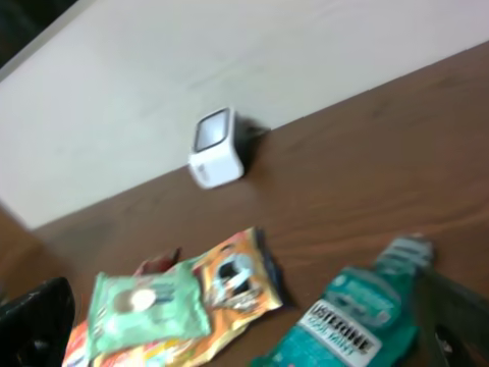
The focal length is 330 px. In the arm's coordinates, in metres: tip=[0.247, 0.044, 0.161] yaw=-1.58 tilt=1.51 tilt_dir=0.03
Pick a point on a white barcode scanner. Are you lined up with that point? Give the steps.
White barcode scanner: at (216, 150)
Where the gripper would land, going straight down: below the picture
Error right in the picture ≈ -0.097 m
Error up in the picture ≈ 0.422 m
Picture right, in the arm's axes = (cos(yaw), sin(yaw)) = (cos(-1.58), sin(-1.58)) = (-0.009, -1.000)
Picture up, in the arm's axes = (-sin(yaw), cos(yaw)) = (1.000, -0.009)
Move = error right · picture right + error up · picture up = -0.097 · (-0.009, -1.000) + 0.422 · (1.000, -0.009) = (0.423, 0.093) m
New position = tip + move = (0.247, 0.044) + (0.423, 0.093) = (0.670, 0.137) m
Length of the move = √(0.423² + 0.093²) = 0.433 m
Lined up (within 0.02 m)? 0.433 ≥ 0.02, so no
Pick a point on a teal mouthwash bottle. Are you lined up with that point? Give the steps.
Teal mouthwash bottle: at (351, 316)
Where the gripper would land, going straight down: below the picture
Error right in the picture ≈ 0.010 m
Error up in the picture ≈ 0.087 m
Picture right, in the arm's axes = (cos(yaw), sin(yaw)) = (cos(-1.58), sin(-1.58)) = (-0.009, -1.000)
Picture up, in the arm's axes = (-sin(yaw), cos(yaw)) = (1.000, -0.009)
Move = error right · picture right + error up · picture up = 0.010 · (-0.009, -1.000) + 0.087 · (1.000, -0.009) = (0.087, -0.011) m
New position = tip + move = (0.247, 0.044) + (0.087, -0.011) = (0.334, 0.033) m
Length of the move = √(0.087² + (-0.011)²) = 0.088 m
Lined up (within 0.02 m)? 0.088 ≥ 0.02, so no
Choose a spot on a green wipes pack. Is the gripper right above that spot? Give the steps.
Green wipes pack: at (149, 304)
Where the gripper would land, going straight down: below the picture
Error right in the picture ≈ -0.153 m
Error up in the picture ≈ 0.144 m
Picture right, in the arm's axes = (cos(yaw), sin(yaw)) = (cos(-1.58), sin(-1.58)) = (-0.009, -1.000)
Picture up, in the arm's axes = (-sin(yaw), cos(yaw)) = (1.000, -0.009)
Move = error right · picture right + error up · picture up = -0.153 · (-0.009, -1.000) + 0.144 · (1.000, -0.009) = (0.145, 0.152) m
New position = tip + move = (0.247, 0.044) + (0.145, 0.152) = (0.392, 0.196) m
Length of the move = √(0.145² + 0.152²) = 0.210 m
Lined up (within 0.02 m)? 0.210 ≥ 0.02, so no
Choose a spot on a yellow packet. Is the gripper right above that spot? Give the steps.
Yellow packet: at (237, 270)
Where the gripper would land, going straight down: below the picture
Error right in the picture ≈ -0.075 m
Error up in the picture ≈ 0.169 m
Picture right, in the arm's axes = (cos(yaw), sin(yaw)) = (cos(-1.58), sin(-1.58)) = (-0.009, -1.000)
Picture up, in the arm's axes = (-sin(yaw), cos(yaw)) = (1.000, -0.009)
Move = error right · picture right + error up · picture up = -0.075 · (-0.009, -1.000) + 0.169 · (1.000, -0.009) = (0.170, 0.073) m
New position = tip + move = (0.247, 0.044) + (0.170, 0.073) = (0.417, 0.117) m
Length of the move = √(0.170² + 0.073²) = 0.185 m
Lined up (within 0.02 m)? 0.185 ≥ 0.02, so no
